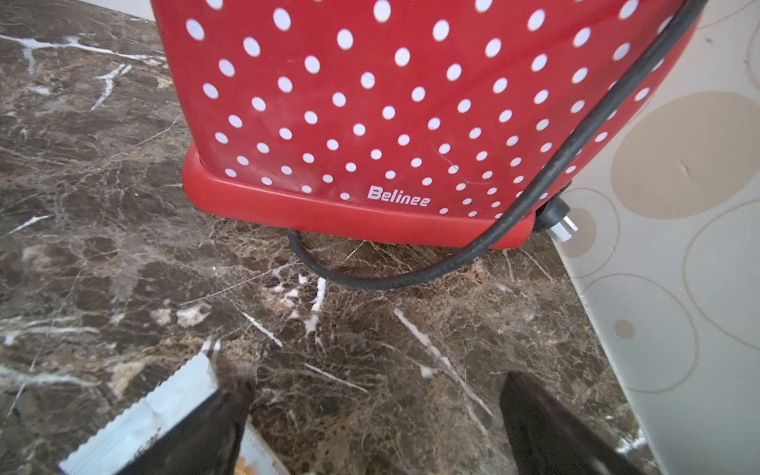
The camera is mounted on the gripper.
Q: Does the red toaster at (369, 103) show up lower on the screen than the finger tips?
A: No.
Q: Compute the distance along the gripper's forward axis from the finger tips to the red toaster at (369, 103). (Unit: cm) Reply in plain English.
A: Still 7.6 centimeters.
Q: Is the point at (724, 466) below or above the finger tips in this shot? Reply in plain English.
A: The point at (724, 466) appears below the finger tips in the shot.
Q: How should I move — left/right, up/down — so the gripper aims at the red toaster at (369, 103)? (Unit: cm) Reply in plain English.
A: I'd say 0.6 centimeters left and 8.4 centimeters up.
